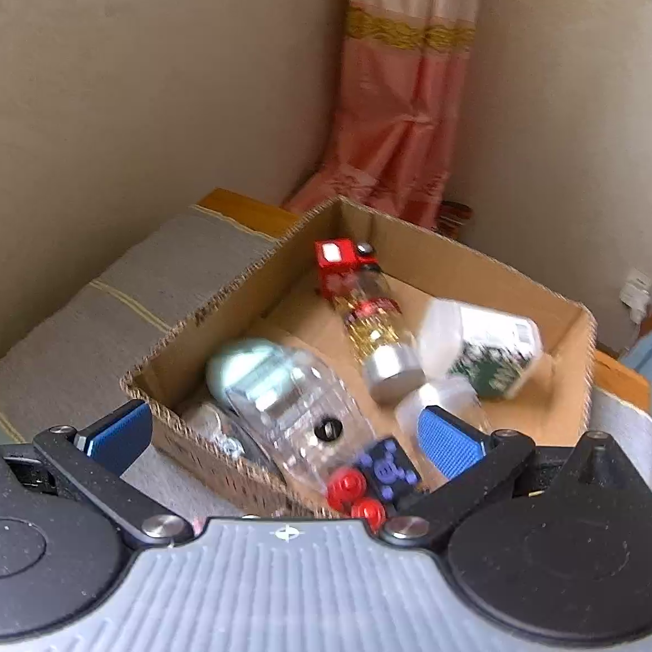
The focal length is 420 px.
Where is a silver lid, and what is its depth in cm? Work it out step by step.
Pixel: (391, 371)
Edges: (365, 382), (418, 361)
Apparent size = √((418 - 365)² + (382 - 361)²) = 57 px
Real size ≈ 3.7 cm
Depth = focal length · real size / apparent size = 420 · 3.7 / 57 = 27.3 cm
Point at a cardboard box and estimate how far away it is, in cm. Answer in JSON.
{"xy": [274, 301], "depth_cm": 33.8}
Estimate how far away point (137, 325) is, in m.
0.336
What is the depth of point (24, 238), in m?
0.343
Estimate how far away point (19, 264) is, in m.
0.349
